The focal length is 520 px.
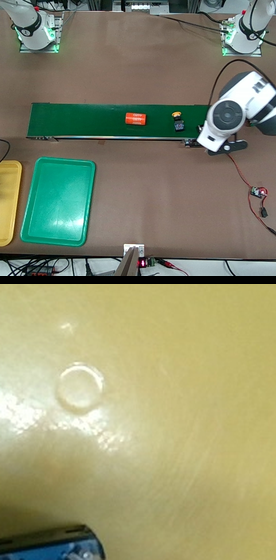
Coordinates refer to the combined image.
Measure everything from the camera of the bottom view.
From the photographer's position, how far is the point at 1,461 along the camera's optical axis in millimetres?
168

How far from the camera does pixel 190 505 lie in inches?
7.17

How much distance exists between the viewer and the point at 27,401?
17.1 cm

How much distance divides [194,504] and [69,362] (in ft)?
0.213

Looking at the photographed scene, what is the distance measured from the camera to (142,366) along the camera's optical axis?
181 mm

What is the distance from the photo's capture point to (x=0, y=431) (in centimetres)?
16.9

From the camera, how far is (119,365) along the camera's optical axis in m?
0.179

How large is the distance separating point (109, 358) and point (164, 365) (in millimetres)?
19

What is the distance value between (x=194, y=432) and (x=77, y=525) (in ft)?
0.170

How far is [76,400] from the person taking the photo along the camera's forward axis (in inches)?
6.90

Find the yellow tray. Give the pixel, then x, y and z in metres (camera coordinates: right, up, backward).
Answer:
(83, 325), at (-0.018, 0.032, -0.177)

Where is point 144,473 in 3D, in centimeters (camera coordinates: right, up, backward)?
(0.2, -1.8, -17.9)

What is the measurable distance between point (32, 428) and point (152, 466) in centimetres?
4.3

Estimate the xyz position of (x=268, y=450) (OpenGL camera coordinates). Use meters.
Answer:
(0.047, -0.010, -0.190)

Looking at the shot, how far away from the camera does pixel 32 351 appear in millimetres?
173
